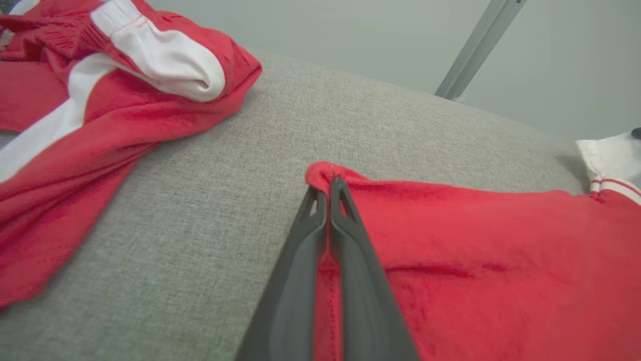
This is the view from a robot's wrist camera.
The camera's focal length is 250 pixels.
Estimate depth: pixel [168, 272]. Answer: That's 102 millimetres.
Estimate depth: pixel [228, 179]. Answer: That's 137 millimetres.
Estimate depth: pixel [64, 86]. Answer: That's 139 millimetres.
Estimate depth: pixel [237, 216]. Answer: That's 124 millimetres.
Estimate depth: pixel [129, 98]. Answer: That's 127 millimetres.
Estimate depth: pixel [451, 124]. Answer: That's 245 millimetres.
